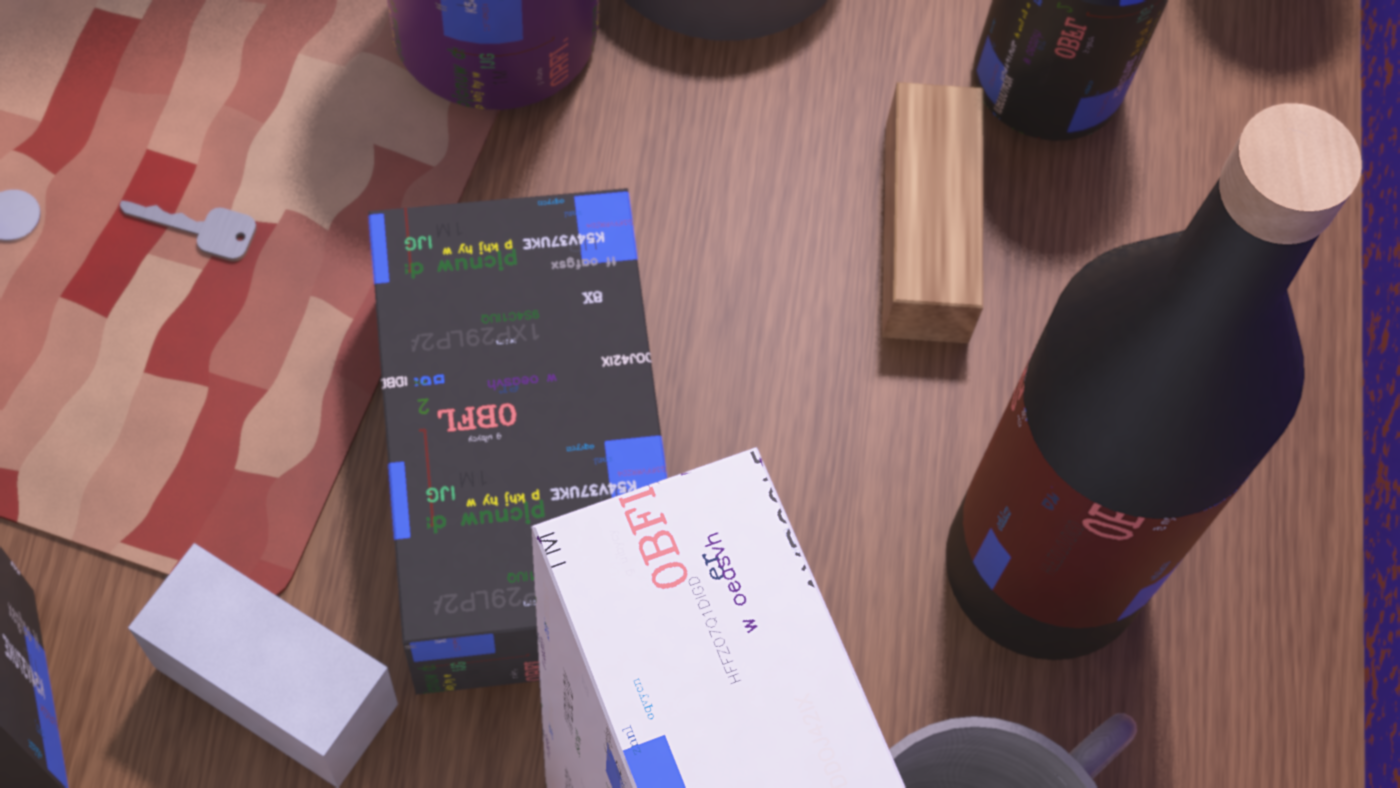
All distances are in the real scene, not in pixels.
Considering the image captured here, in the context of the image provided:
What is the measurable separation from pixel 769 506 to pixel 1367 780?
13.97 inches

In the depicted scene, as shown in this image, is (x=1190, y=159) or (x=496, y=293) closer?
(x=496, y=293)

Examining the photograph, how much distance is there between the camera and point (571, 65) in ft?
2.747

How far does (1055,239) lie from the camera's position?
841 millimetres

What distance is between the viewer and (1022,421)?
64.9cm

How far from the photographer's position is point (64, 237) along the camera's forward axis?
814 millimetres

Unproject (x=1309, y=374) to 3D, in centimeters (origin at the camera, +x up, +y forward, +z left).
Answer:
(0.8, 82.3, -23.8)

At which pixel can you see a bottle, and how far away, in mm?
(1149, 400), 586 mm

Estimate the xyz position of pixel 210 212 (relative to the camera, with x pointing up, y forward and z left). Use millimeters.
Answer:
(71, 819, 190)

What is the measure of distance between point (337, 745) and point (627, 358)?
0.165 meters

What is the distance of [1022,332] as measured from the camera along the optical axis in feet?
2.702

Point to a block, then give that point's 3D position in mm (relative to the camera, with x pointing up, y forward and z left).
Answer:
[265, 664], at (-90, 704, 145)

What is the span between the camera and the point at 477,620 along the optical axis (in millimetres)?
695

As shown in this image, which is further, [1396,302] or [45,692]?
[1396,302]

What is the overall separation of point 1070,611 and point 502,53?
0.299 metres

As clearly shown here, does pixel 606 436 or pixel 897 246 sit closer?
pixel 606 436

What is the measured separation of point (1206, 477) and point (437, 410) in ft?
0.871

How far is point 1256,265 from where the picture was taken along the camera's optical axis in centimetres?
53.2

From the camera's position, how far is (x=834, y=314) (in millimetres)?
822
